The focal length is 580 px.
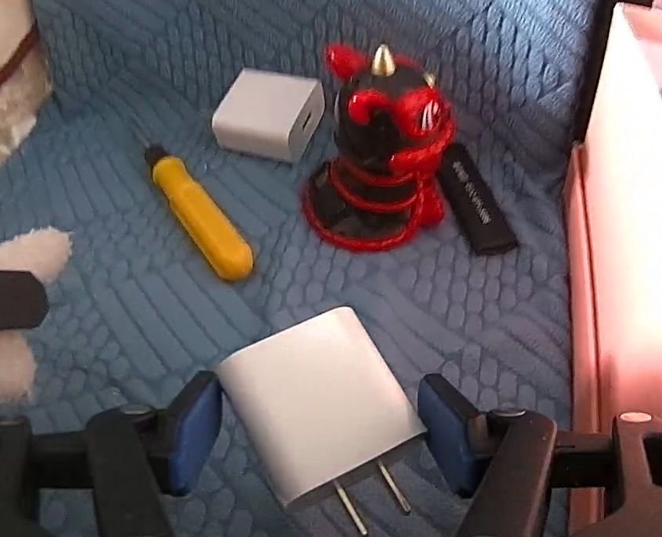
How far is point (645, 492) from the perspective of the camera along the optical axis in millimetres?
65

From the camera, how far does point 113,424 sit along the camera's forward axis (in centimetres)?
8.9

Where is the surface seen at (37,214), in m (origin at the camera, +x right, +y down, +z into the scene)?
(-0.183, -0.033, 0.325)

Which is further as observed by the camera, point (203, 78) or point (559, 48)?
point (203, 78)

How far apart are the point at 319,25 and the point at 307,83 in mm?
35

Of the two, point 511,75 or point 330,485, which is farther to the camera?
point 511,75

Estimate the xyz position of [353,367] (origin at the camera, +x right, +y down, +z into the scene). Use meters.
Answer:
(0.005, 0.022, 0.128)

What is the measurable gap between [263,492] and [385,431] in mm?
114

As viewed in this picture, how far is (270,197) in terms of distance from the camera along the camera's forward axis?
0.32m

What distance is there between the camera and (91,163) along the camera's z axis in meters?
0.35

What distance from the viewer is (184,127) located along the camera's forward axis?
34.4cm

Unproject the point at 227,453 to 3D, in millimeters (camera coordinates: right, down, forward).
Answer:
(-42, 76, 225)

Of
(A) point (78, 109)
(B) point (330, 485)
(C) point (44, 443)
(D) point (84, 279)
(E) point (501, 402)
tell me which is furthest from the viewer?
(A) point (78, 109)

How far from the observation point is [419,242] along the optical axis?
11.91 inches

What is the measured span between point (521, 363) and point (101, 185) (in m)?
0.26

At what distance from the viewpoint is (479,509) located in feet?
0.22

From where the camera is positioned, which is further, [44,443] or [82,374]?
[82,374]

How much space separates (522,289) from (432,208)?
6.3 centimetres

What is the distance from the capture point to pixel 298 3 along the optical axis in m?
0.28

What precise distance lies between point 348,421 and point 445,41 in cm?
22.3

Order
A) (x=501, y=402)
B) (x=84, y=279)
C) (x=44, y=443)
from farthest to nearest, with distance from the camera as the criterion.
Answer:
(x=84, y=279) → (x=501, y=402) → (x=44, y=443)

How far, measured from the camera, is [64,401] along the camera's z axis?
23.9cm

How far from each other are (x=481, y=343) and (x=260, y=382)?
15.9 cm
